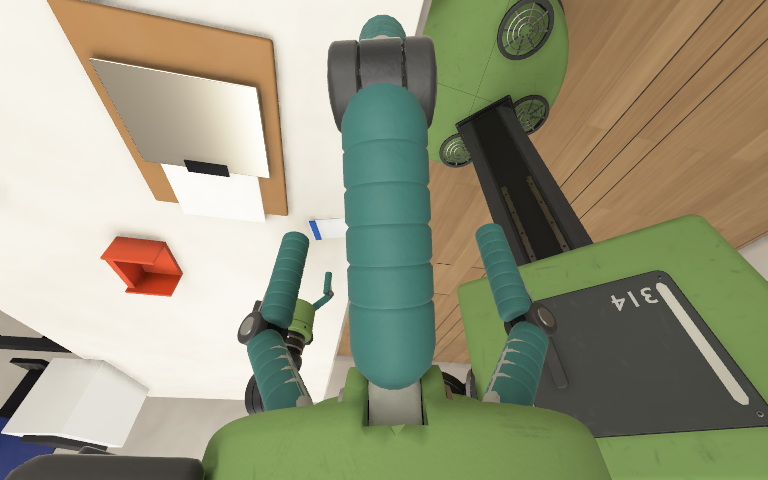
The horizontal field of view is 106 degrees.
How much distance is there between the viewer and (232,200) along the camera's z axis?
49.5 centimetres

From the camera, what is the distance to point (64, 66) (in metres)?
0.35

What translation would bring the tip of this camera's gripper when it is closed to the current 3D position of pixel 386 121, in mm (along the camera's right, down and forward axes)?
(-2, 6, -91)

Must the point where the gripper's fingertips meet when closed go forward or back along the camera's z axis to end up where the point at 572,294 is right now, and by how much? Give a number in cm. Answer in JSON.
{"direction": "forward", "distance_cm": 19.1}

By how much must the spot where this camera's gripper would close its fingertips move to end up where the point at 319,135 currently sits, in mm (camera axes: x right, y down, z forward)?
(-95, -128, 287)

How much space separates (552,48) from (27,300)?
1.56 metres

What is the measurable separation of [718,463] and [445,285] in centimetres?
196.8

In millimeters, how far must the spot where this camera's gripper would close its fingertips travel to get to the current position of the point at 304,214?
436

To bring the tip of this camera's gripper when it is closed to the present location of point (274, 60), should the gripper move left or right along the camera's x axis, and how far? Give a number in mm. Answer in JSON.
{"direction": "left", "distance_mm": 130}

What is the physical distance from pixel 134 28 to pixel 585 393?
1.922 ft

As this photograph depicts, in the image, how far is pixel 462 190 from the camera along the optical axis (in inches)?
57.53

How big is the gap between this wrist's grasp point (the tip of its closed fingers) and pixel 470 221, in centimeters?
158.2

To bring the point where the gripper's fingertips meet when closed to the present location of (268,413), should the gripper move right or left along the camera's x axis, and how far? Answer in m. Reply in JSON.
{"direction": "left", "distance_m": 0.020}

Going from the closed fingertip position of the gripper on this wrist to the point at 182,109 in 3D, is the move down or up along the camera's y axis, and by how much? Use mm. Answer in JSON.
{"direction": "up", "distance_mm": 144}

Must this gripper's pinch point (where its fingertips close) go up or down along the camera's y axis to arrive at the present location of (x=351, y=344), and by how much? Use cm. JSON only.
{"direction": "down", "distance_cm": 3.8}

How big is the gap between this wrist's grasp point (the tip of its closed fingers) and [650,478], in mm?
304

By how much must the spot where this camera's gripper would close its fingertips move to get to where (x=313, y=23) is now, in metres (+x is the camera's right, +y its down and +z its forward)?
(-0.079, -0.214, 0.186)

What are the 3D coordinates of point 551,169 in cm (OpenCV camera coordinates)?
(78.8, -33.2, 136.9)

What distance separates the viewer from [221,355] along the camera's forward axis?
3.658 feet

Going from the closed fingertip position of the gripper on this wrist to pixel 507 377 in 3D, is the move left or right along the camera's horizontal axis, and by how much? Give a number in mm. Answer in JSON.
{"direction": "right", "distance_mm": 37}
